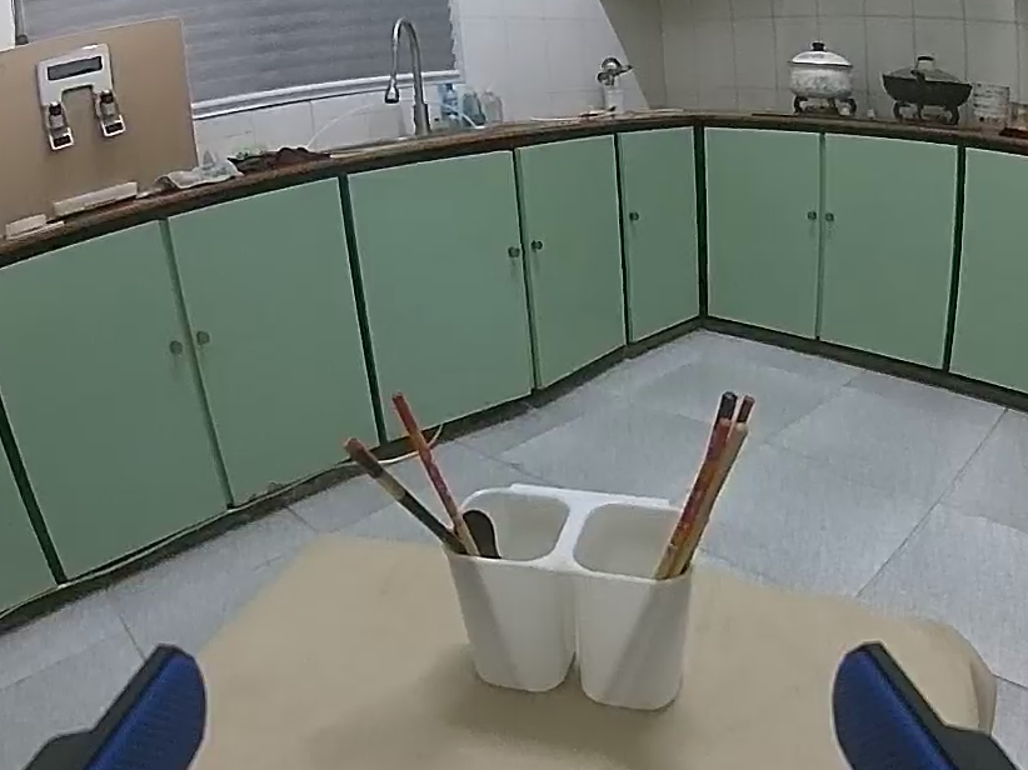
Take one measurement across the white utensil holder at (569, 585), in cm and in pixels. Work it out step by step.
Real span ≈ 14.1 cm
Opposite edges: (454, 583), (688, 608)
Apparent span = √((688 − 454)² + (608 − 583)²) = 235 px
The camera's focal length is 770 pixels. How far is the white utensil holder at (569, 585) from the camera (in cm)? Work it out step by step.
Depth = focal length × real span ÷ apparent span = 770 × 14.1 ÷ 235 = 46.2 cm
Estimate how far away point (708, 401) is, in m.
2.145
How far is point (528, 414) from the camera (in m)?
2.167
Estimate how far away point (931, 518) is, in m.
1.505
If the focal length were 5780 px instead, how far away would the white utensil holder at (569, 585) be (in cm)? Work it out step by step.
Depth = focal length × real span ÷ apparent span = 5780 × 14.1 ÷ 235 = 346.8 cm
